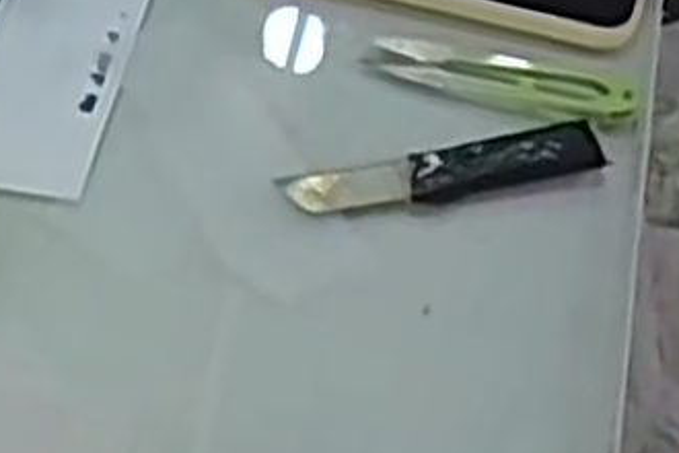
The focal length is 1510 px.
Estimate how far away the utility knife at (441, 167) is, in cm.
54.0
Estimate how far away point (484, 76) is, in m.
0.566
